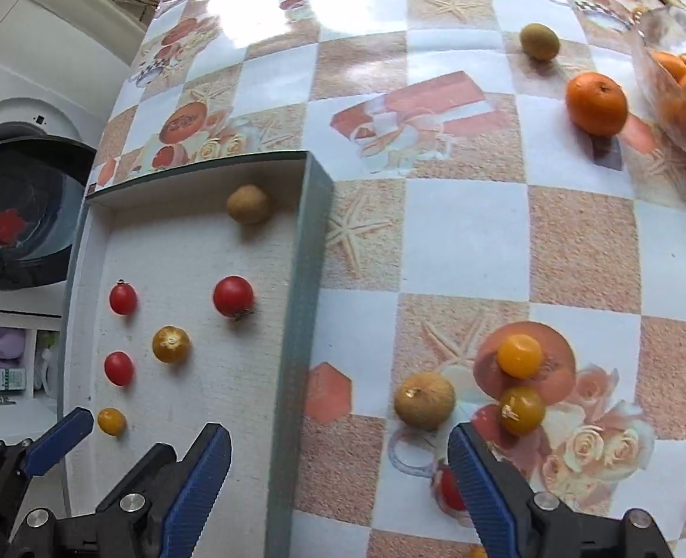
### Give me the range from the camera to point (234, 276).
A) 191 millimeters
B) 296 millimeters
A

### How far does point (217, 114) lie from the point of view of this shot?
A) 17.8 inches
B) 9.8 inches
B

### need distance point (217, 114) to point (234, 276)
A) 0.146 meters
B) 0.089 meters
A

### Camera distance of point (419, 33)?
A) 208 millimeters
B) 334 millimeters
A

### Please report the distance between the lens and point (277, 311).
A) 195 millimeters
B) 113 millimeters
A

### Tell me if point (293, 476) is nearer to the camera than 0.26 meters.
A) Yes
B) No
A

